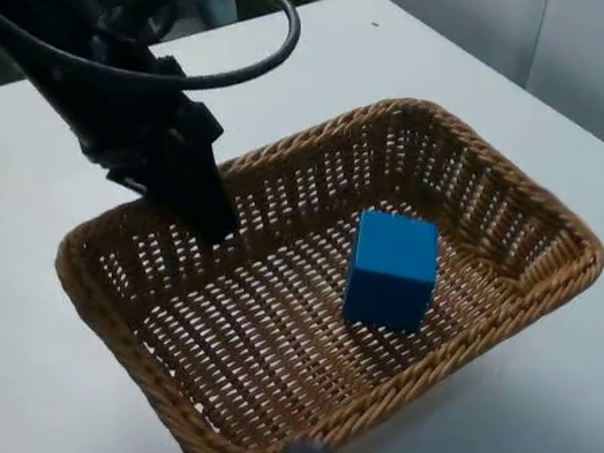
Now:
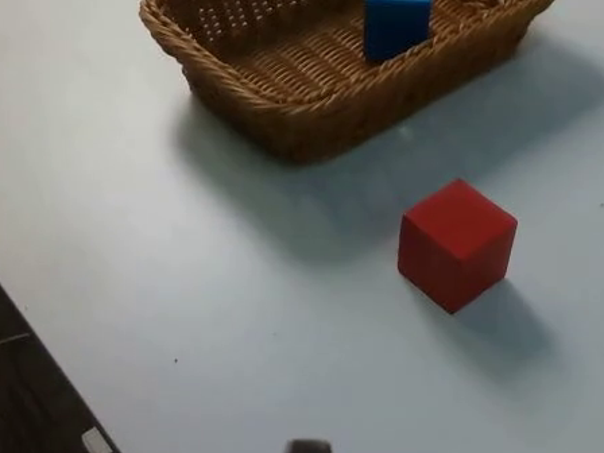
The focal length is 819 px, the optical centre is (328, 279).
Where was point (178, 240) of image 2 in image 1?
out of view
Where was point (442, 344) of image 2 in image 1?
out of view
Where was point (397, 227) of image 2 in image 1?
out of view
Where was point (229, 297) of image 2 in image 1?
out of view
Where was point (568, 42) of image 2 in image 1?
[594, 349]
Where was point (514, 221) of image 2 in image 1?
out of view
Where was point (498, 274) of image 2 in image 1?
out of view
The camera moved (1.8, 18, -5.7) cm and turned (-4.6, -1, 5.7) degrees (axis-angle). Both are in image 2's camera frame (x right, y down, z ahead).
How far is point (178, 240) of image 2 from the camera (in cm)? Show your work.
Same point in image 1: out of view, so can't triangulate
Estimated depth ≈ 53.7 cm
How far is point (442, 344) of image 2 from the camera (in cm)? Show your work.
Same point in image 1: out of view, so can't triangulate
Estimated depth ≈ 47.9 cm
